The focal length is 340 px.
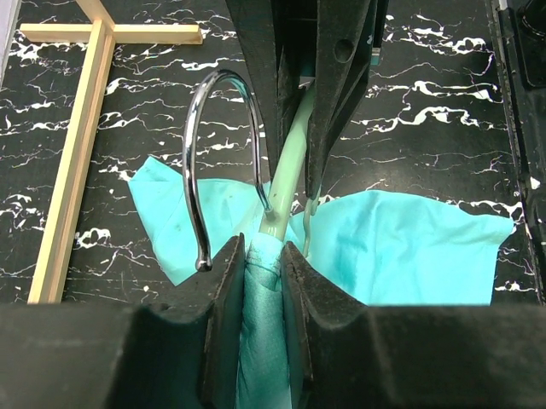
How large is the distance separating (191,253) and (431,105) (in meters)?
0.354

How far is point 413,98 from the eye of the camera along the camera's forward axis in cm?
43.4

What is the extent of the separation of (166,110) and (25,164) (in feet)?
0.685

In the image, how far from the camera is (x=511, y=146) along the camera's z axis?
40.9cm

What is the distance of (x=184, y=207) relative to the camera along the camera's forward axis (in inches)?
15.84

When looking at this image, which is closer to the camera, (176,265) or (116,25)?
(176,265)

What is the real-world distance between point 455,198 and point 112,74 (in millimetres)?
491

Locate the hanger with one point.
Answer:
(286, 175)

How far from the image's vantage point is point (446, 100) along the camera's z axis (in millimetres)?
429

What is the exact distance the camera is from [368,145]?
0.422 metres

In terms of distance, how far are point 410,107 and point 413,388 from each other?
0.460m

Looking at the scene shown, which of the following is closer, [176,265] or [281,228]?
[281,228]

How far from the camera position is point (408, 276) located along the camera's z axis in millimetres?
371

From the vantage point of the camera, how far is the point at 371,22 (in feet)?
0.510

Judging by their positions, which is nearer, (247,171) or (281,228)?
(281,228)

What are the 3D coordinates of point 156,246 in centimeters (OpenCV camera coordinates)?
(-12.9, 4.7, 39.2)

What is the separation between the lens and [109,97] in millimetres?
470

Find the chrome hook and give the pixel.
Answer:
[189, 162]

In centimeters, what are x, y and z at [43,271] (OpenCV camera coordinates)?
(-25.0, 7.2, 37.0)
